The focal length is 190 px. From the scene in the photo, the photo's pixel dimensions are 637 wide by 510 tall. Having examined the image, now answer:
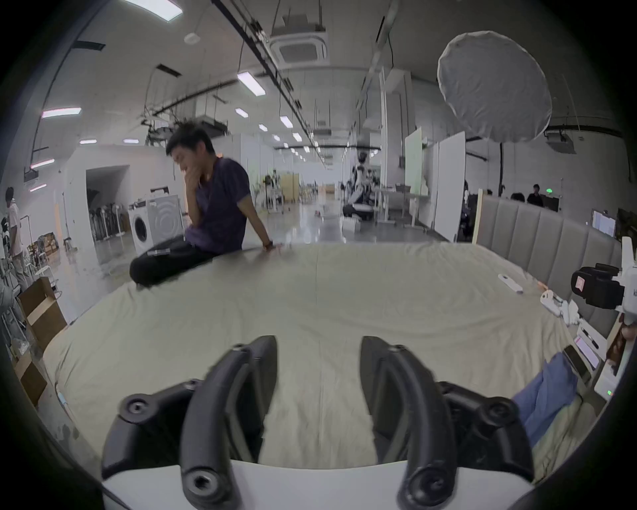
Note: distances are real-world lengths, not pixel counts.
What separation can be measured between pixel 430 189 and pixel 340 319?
166.91 inches

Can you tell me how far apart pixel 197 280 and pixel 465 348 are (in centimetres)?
102.9

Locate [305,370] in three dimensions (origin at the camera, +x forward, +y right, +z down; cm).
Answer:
(34.7, -2.9, 23.9)

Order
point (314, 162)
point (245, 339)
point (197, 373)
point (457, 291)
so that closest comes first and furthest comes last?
1. point (197, 373)
2. point (245, 339)
3. point (457, 291)
4. point (314, 162)

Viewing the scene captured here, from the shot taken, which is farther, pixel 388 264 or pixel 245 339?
pixel 388 264

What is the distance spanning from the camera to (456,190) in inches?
99.34

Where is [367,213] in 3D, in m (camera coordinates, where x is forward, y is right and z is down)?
(4.149, 1.098, -0.955)

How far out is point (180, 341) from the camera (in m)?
0.399

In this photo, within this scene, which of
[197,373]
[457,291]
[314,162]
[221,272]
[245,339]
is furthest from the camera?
[314,162]

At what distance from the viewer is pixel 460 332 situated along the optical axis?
15.66 inches

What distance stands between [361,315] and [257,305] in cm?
33.6

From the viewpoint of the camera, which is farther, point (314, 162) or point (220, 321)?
point (314, 162)

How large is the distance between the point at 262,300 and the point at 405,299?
19.20 inches

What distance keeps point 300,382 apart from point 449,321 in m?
0.446

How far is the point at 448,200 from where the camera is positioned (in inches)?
111.57

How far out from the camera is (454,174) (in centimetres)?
250.1

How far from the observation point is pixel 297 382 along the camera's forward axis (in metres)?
0.319

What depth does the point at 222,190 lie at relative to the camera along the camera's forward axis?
87.9cm

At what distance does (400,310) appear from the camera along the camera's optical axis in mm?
534

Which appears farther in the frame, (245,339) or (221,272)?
(221,272)

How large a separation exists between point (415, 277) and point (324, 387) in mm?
621

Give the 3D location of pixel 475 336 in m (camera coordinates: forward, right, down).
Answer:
(0.366, 0.425, 0.220)

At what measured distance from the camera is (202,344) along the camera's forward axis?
1.323 ft
